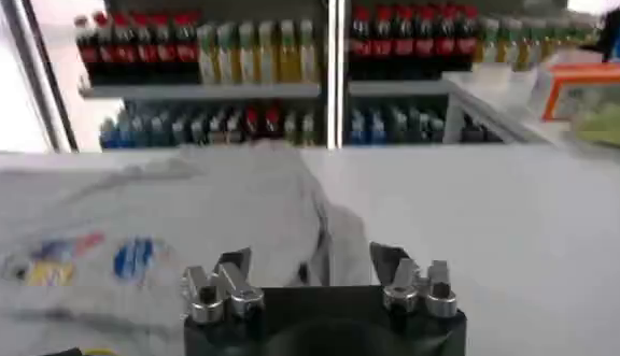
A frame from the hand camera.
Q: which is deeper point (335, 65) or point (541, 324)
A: point (335, 65)
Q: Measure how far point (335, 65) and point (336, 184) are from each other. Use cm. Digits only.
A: 74.4
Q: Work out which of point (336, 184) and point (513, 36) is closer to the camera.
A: point (336, 184)
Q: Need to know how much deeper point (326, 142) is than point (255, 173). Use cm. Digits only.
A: 78.5
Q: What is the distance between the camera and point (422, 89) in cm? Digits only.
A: 124.4
